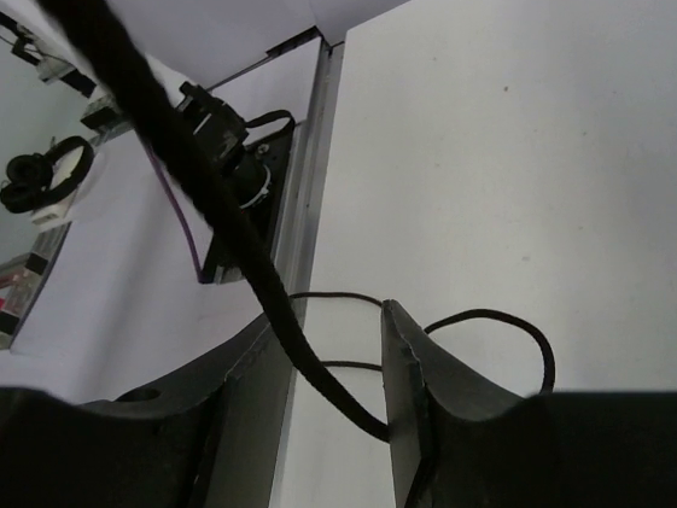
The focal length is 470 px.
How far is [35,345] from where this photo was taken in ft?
2.267

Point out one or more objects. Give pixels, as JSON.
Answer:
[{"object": "cable", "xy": [227, 221]}]

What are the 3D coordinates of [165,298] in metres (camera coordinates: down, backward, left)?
(0.054, -0.578, 0.208)

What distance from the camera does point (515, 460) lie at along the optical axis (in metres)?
0.039

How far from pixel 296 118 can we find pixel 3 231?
183.3 cm

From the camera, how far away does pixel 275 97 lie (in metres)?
0.697

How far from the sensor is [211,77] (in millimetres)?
827

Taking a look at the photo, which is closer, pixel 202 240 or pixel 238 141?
pixel 238 141

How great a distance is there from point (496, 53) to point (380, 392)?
37.5cm

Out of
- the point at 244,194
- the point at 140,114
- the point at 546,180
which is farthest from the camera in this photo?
the point at 244,194

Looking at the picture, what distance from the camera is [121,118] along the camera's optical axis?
1.017m

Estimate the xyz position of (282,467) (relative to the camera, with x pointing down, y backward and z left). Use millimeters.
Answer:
(168, -371, 44)

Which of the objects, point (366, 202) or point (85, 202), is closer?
point (366, 202)

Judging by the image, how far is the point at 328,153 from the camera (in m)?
0.571

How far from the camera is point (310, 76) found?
0.677m

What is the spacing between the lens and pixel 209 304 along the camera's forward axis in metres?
0.528

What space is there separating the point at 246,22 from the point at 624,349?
2.296ft

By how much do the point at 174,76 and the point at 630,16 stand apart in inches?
17.30
